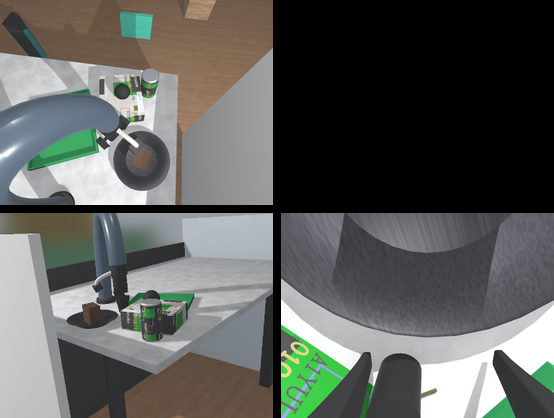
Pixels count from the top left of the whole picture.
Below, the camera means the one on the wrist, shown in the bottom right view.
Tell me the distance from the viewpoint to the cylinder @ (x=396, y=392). The estimated depth of the cylinder @ (x=396, y=392) from the camera is 4.5 in.
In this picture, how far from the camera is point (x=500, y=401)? The camera sees point (x=500, y=401) at a depth of 6.4 in.
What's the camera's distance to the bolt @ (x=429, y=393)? The bolt @ (x=429, y=393) appears at a camera distance of 6.2 in.
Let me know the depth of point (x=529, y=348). The depth of point (x=529, y=348) is 5.6 in.
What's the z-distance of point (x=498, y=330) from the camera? Measured from the camera, point (x=498, y=330) is 5.4 in away.
